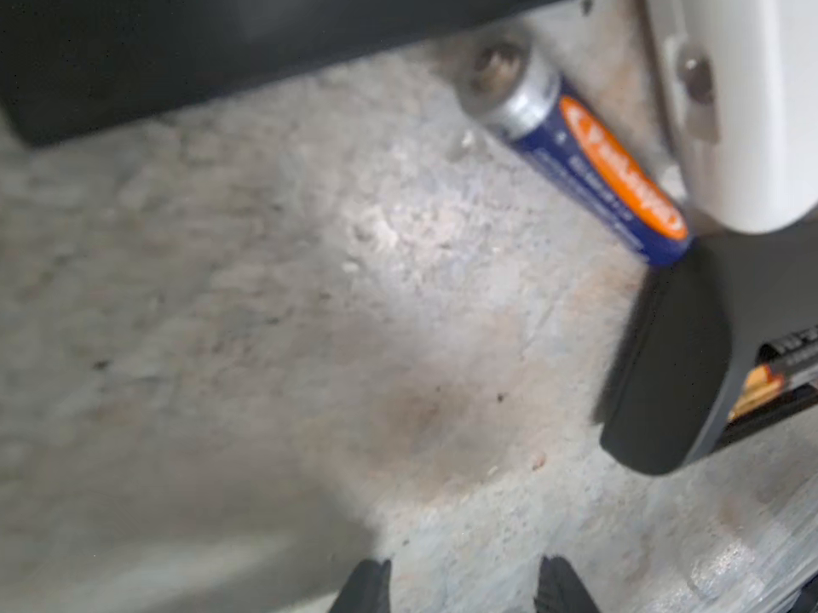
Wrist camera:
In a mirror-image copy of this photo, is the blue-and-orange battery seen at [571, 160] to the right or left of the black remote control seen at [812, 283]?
Right.
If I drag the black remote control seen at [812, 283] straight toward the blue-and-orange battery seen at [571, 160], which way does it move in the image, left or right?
Left.
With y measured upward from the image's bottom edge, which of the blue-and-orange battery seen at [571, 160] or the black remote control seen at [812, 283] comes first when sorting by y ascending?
The black remote control.
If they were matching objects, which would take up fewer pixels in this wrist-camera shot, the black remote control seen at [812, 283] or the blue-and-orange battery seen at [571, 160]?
The black remote control.
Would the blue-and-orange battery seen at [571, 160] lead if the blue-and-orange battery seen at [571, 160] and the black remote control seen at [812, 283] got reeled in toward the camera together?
Yes.
